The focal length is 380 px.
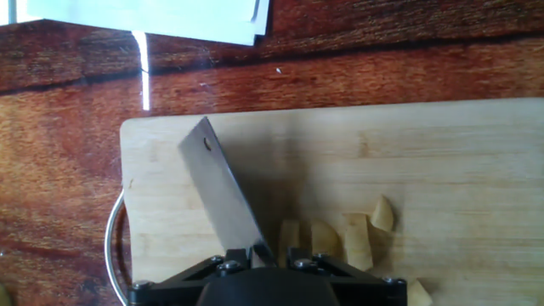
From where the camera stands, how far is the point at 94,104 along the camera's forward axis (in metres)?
0.354

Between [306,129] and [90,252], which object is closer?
[306,129]

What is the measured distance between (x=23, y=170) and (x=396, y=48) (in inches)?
14.19

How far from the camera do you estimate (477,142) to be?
0.888ft

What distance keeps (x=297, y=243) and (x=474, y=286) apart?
129 millimetres

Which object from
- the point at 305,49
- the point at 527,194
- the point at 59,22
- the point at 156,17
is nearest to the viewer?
the point at 527,194

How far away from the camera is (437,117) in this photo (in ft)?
0.906

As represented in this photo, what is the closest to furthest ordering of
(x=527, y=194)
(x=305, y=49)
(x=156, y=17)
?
(x=527, y=194)
(x=305, y=49)
(x=156, y=17)

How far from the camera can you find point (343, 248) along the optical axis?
0.959 ft

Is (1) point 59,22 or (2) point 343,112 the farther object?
(1) point 59,22

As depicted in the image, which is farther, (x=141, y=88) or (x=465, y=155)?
(x=141, y=88)

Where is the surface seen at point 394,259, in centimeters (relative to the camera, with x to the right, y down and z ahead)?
(8.9, 8.2, 28.6)

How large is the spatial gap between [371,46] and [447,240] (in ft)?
0.510

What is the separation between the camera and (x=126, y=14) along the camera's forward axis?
0.342 metres

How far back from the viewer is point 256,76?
1.050 ft

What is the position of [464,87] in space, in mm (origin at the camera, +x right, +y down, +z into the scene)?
(141, -46, 286)

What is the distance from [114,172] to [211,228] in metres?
0.111

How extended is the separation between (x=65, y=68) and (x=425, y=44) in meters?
0.315

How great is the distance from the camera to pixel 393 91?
0.298 m

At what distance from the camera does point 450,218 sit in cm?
27.7

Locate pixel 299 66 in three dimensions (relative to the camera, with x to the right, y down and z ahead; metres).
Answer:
(0.020, -0.067, 0.312)

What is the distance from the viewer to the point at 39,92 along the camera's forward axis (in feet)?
1.202

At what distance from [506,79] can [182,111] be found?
0.839 ft
